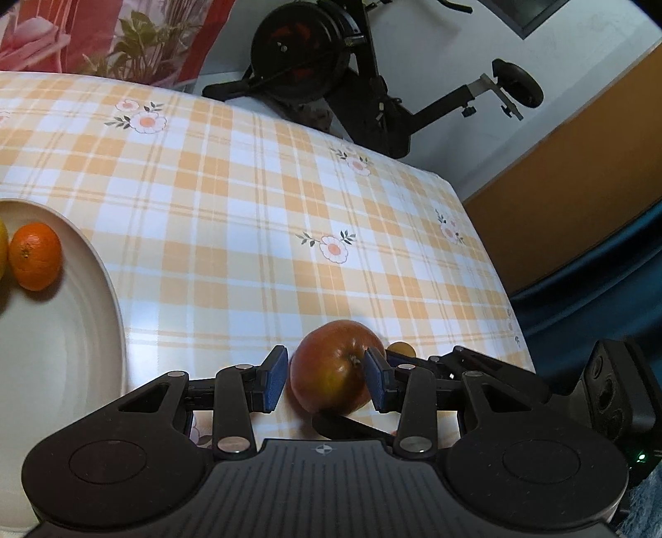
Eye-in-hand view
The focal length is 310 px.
1. Give me the range from the camera to the spot at pixel [167, 290]. Give it in m. No need to be exact.
approximately 0.19 metres
2. Which has the larger distance to the camera, the spot at pixel [390, 385] or the spot at pixel [97, 373]?
the spot at pixel [97, 373]
3. Between the spot at pixel [252, 452] and the spot at pixel [167, 290], what's the distance? Give it in m. No need to be exact.
approximately 0.16 metres
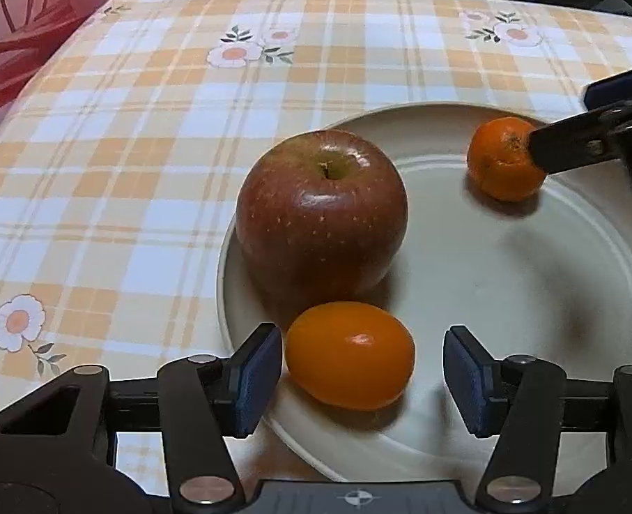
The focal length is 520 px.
4. Give me the range from the camera to the spot at pixel [377, 422]. Give it in m. No need to be exact.
approximately 0.18 metres
5. Which has the larger distance to the camera, the spot at pixel [529, 245] or the spot at pixel [176, 367]?
the spot at pixel [529, 245]
6. Between the spot at pixel [529, 245] and the spot at pixel [221, 349], what's the distance? Give it in m. No need to be exact.
approximately 0.14 metres
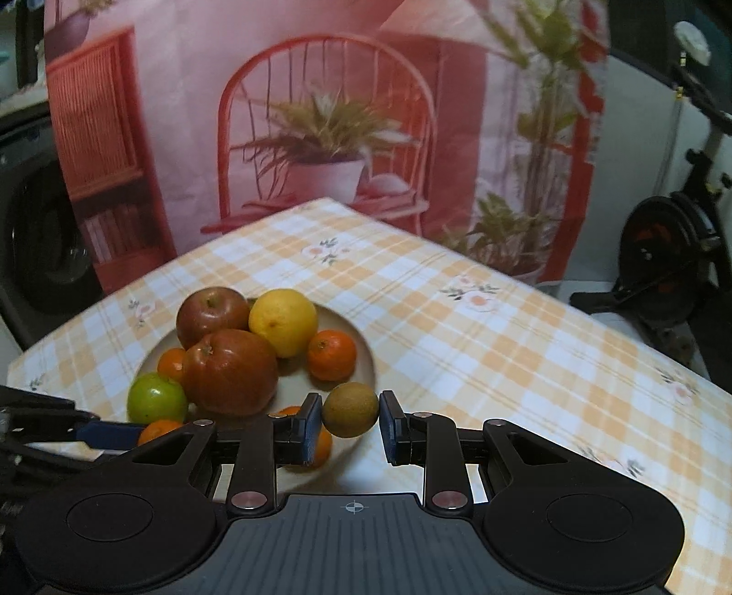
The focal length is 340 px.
7. Give me the range from the camera to the spot at pixel [556, 493]. Give it in m. No need to be exact.
approximately 0.05 metres
8. Which has the larger distance to the camera, the spot at pixel [630, 311] or the spot at pixel [136, 217]?
the spot at pixel [630, 311]
9. Between the spot at pixel [630, 311] and the spot at pixel [610, 201], what's the distance? Give it in m. No need to be exact.
approximately 0.46 metres
